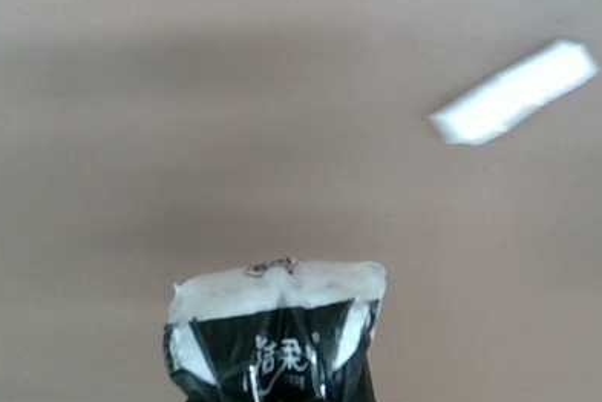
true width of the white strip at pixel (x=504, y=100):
1.0 in
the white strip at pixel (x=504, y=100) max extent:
3.1 in
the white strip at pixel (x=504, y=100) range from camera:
11.5 in
